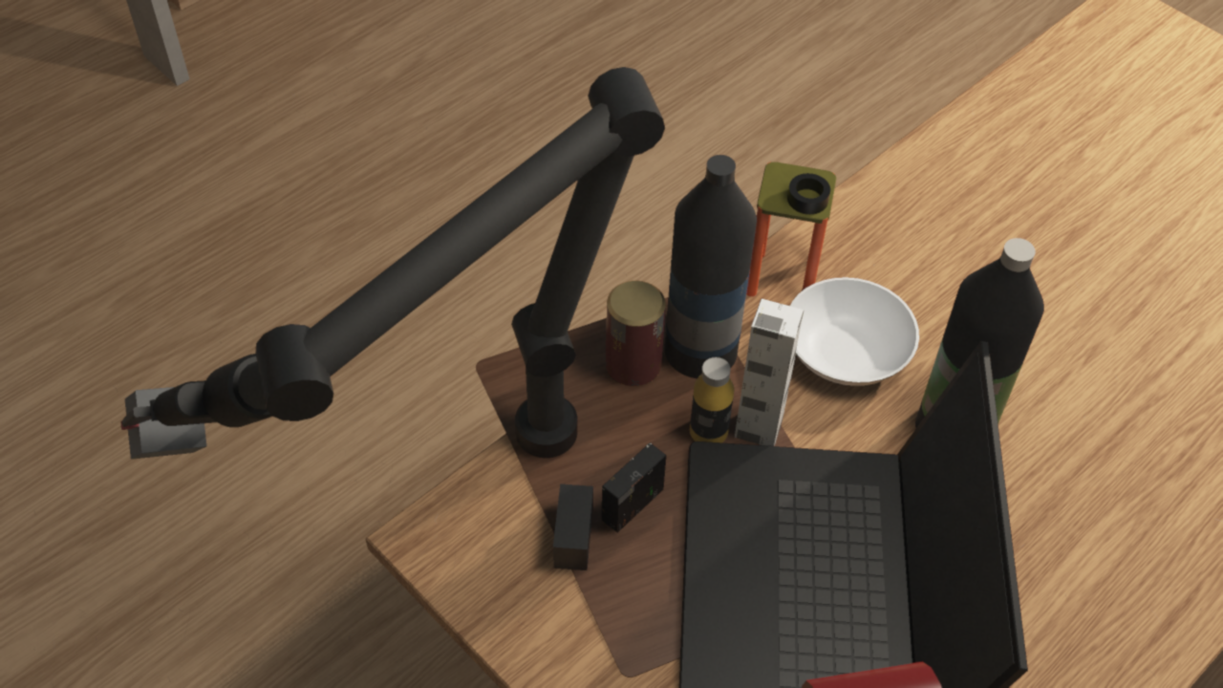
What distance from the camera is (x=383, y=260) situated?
2.596 meters

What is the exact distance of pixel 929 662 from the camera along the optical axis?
4.556 ft

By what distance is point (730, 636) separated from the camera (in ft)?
4.745

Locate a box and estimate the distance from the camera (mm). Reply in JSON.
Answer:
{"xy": [632, 487], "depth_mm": 1489}

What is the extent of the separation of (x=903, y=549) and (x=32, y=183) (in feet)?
6.322

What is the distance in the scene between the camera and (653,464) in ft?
4.927

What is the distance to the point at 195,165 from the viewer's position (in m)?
2.737

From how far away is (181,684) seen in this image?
2.084 m

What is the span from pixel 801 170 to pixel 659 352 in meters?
0.273

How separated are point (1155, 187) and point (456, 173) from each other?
1.347 meters

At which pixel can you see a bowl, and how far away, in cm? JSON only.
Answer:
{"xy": [854, 331], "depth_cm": 170.6}

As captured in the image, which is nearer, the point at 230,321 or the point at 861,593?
the point at 861,593

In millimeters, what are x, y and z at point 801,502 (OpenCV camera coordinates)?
(208, 173, 1545)

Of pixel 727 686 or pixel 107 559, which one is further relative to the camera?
pixel 107 559

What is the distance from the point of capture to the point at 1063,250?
179.7 cm

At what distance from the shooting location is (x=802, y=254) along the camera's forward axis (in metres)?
1.786

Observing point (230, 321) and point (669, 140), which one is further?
point (669, 140)

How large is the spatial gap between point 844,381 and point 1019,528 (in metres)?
0.250

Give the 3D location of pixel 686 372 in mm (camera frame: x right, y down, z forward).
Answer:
(88, 33, 1657)
